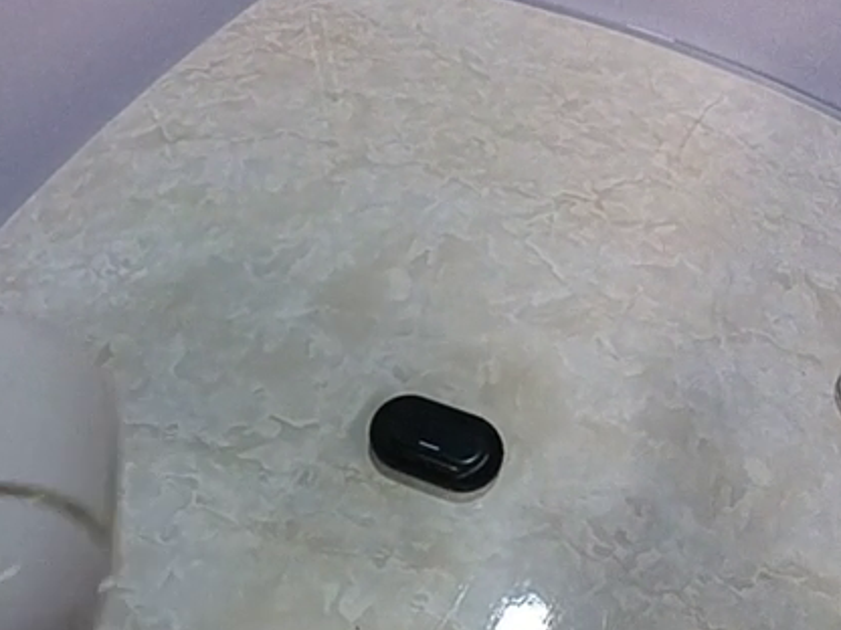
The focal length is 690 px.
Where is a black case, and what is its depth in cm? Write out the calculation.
Position in the image: (437, 443)
Opposite edges: (370, 423), (500, 471)
Apparent size = √((500 − 370)² + (471 − 423)²) = 139 px
Physical size ≈ 6.8 cm
Depth = focal length × physical size / apparent size = 690 × 6.8 / 139 = 33.8 cm
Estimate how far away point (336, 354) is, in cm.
38.3
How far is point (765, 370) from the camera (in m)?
0.34
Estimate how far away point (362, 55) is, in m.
0.52
